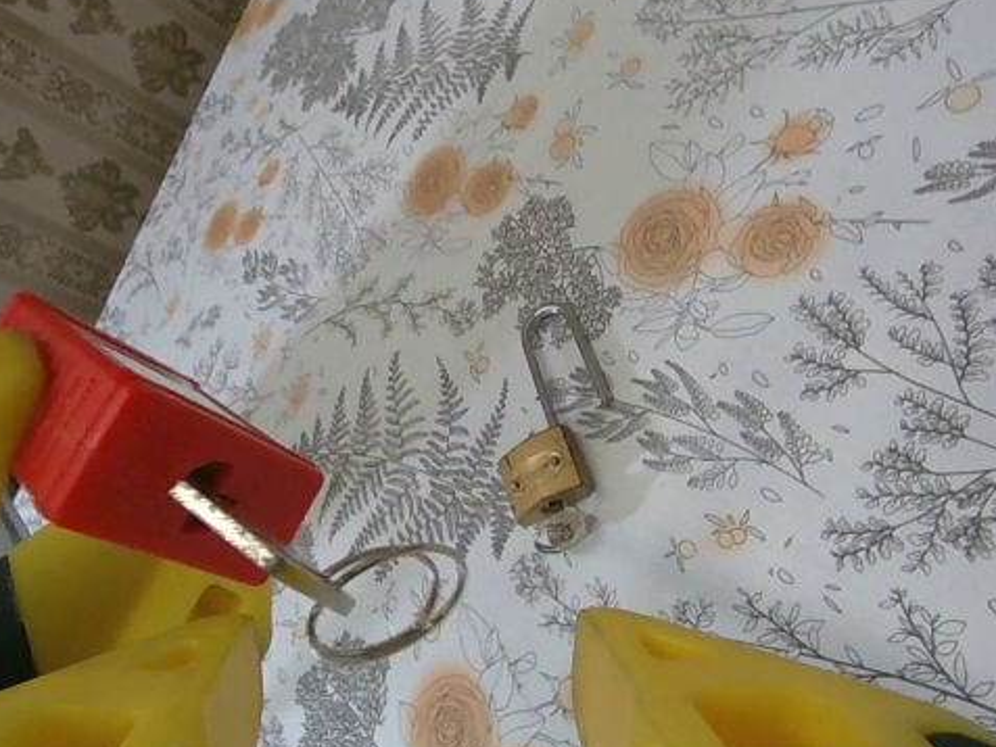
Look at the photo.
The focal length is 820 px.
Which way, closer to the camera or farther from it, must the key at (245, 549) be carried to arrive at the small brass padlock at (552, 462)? Farther
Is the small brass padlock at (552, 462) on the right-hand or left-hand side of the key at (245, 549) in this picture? Right
